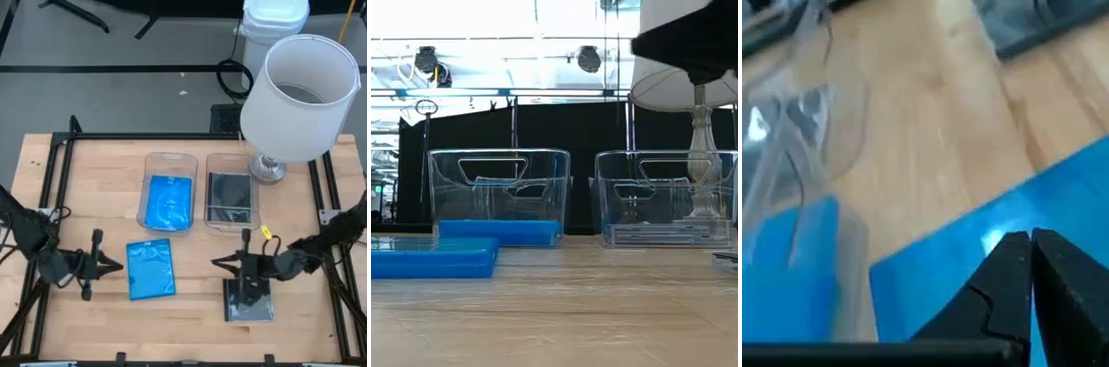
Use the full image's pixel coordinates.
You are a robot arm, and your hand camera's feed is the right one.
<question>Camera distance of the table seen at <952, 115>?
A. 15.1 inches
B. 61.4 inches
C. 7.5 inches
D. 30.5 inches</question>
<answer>A</answer>
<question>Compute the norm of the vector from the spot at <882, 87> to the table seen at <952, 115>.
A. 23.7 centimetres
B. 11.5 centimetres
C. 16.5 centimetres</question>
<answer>B</answer>
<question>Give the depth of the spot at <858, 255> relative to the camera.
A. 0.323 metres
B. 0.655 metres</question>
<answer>A</answer>
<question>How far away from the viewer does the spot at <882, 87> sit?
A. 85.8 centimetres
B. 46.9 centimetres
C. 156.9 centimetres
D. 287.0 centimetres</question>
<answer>B</answer>
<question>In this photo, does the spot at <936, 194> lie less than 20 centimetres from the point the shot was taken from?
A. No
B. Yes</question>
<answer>A</answer>
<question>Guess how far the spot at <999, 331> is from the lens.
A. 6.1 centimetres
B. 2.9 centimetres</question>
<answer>A</answer>
